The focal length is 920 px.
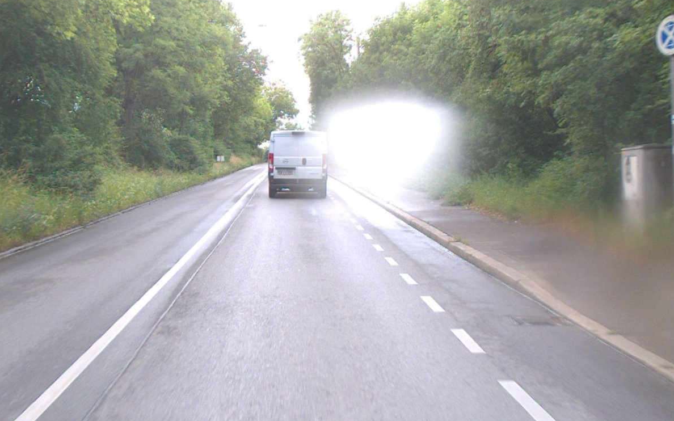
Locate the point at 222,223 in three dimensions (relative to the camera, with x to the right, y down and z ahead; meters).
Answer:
(-2.66, 0.28, 21.19)

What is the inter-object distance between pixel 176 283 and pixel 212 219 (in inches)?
441

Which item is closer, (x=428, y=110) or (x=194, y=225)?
(x=194, y=225)

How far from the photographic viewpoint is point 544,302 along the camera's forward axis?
10153 mm

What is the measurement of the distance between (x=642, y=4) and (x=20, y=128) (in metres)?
17.1

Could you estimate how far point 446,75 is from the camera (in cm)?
3147

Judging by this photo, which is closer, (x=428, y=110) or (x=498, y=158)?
(x=498, y=158)

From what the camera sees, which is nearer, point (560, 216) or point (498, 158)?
point (560, 216)

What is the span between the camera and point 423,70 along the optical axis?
36.8 m

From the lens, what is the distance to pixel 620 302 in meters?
9.90

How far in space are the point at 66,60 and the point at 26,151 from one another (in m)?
3.09

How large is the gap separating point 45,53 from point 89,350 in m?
19.1

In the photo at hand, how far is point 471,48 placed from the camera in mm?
28573

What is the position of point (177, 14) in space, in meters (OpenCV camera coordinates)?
(-7.89, -9.25, 44.74)

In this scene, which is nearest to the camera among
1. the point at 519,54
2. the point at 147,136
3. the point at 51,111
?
the point at 519,54

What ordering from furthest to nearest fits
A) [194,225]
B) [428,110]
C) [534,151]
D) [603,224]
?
[428,110] > [534,151] > [194,225] > [603,224]

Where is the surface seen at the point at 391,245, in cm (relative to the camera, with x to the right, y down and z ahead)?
(98, 61, 1662)

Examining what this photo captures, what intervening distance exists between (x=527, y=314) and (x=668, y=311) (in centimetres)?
136

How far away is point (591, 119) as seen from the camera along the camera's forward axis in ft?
50.3

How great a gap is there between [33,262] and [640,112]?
393 inches

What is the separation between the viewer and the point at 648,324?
8.55m

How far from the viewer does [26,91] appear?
80.1 ft

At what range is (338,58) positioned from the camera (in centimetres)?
7613
